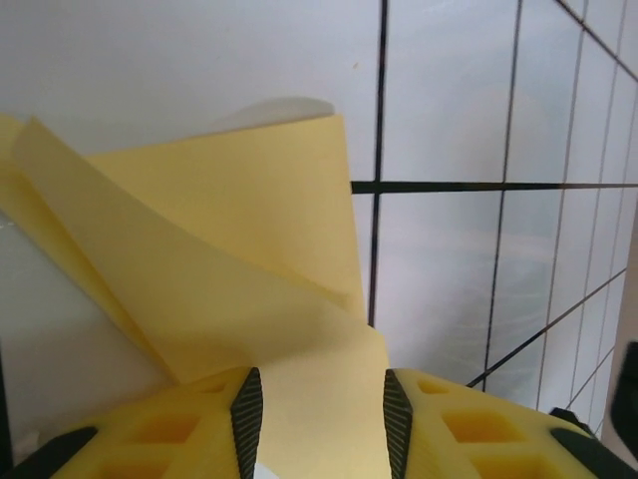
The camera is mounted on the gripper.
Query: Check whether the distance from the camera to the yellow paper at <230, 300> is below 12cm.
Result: yes
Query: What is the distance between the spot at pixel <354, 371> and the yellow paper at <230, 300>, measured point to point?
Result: approximately 5.3cm
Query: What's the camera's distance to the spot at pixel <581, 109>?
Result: approximately 26.8cm
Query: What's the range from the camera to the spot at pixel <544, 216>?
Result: approximately 24.4cm
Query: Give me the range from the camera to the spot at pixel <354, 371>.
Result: approximately 12.3cm
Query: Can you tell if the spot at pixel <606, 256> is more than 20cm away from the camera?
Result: yes
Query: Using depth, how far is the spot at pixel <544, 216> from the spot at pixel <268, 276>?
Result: approximately 21.4cm
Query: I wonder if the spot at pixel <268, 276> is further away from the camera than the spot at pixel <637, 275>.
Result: no
